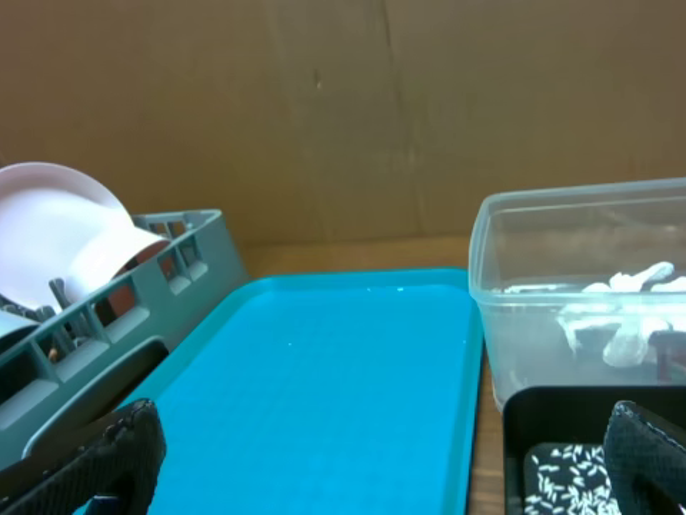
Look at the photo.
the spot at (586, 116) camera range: 50.4 centimeters
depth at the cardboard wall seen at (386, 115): 58.6 centimeters
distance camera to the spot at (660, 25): 44.1 centimeters
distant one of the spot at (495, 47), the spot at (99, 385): The spot at (495, 47)
